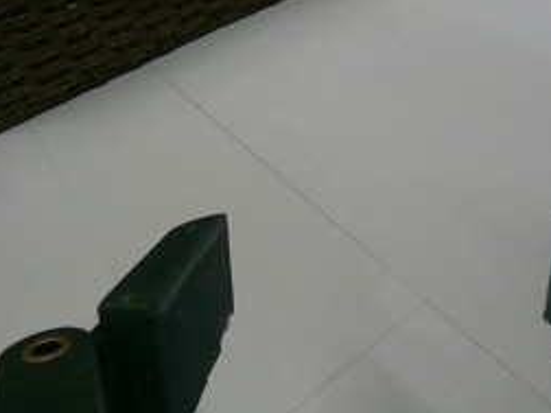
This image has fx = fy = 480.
Which one is more in the foreground, the spot at (239, 110) or the spot at (134, 293)?

The spot at (134, 293).

Which of these is closer to the viewer: the spot at (381, 99) or the spot at (429, 27)?

The spot at (381, 99).

Distance of the spot at (549, 12) from the lens? A rough figure will do. Don't use digits.

Twelve inches.

what depth is the spot at (458, 42) at
A rough figure will do. Don't use digits.

Twelve inches.

